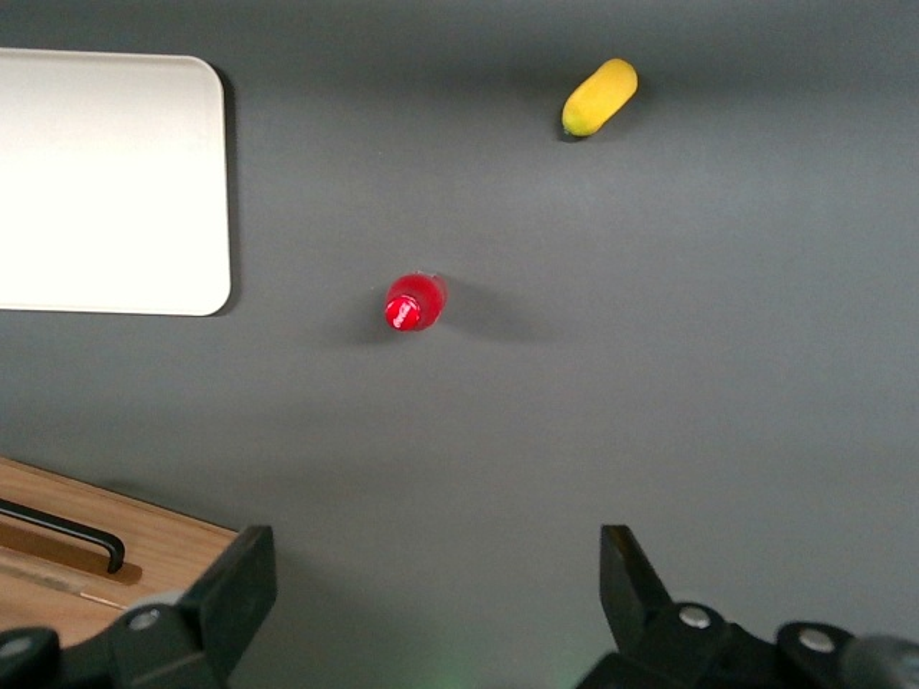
Prompt: What width must the gripper clear to close on the yellow lemon-like fruit in cm? Digits only.
Response: 4.2

Prompt: Between the bottle and the yellow lemon-like fruit, which is further from where the shot was taken?
Response: yellow lemon-like fruit

